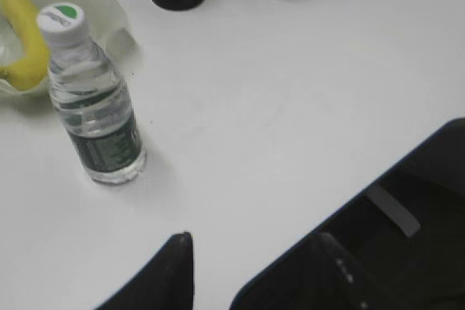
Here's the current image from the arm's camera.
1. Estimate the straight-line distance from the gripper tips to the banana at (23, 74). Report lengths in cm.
37.9 cm
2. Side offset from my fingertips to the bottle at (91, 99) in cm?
Left by 11.5 cm
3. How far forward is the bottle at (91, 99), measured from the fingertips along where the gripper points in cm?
20.0 cm
